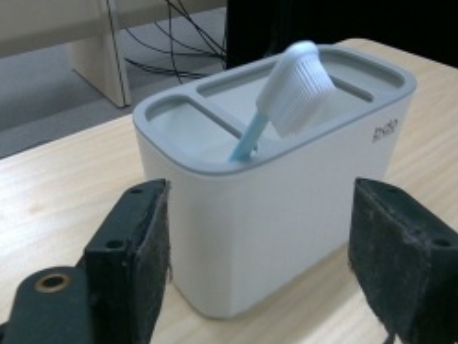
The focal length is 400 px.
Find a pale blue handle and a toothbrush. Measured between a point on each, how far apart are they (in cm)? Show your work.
Pale blue handle: at (247, 142), depth ≈ 16.1 cm
Toothbrush: at (298, 87), depth ≈ 13.1 cm
Gap across the image ≈ 2.2 cm
Depth gap = 16.1 - 13.1 = 3.0 cm
Total distance = √(gap across the image² + depth gap²) = √(2.2² + 3.0²) = 3.7 cm
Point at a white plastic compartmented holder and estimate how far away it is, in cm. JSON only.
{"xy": [260, 208], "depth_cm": 17.7}
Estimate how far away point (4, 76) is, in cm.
199.3
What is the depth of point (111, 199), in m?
0.31
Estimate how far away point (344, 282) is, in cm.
25.1
